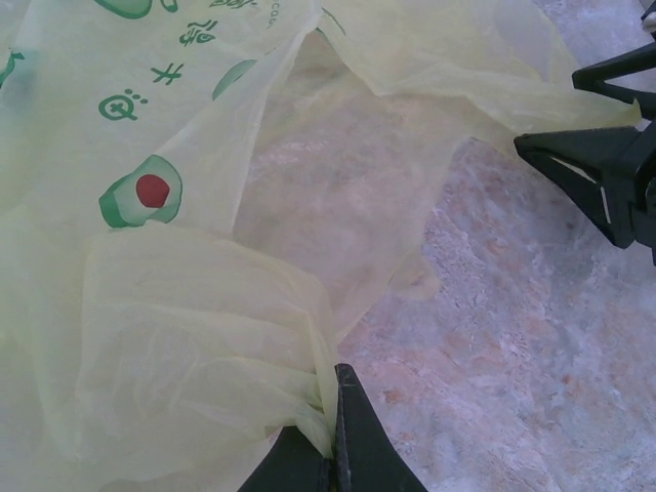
When point <25, 301> and point <134, 57> are compared by camera distance, the farther is point <134, 57>.
Out of point <128, 48> and point <639, 219>, closest to the camera is point <639, 219>.
The depth of point <564, 232> is 0.24 m.
In this image, the depth of point <354, 246> is roughly 0.23 m.
Point <344, 254> lies at roughly 0.22 m from the camera.
